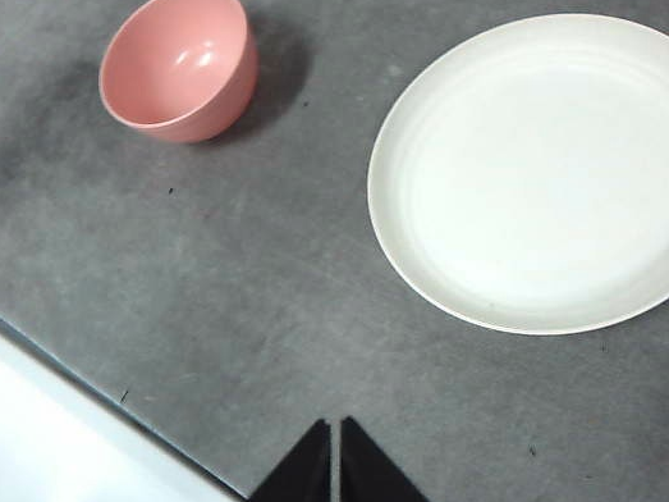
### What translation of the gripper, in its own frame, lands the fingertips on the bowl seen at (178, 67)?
It's 13.0 centimeters to the left, 7.8 centimeters up and 42.3 centimeters forward in the gripper's frame.

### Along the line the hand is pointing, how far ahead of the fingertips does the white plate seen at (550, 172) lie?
That'd be 25.2 centimeters.

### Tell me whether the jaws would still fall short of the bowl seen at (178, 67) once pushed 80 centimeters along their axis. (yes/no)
no

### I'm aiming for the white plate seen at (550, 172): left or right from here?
The white plate seen at (550, 172)? right.

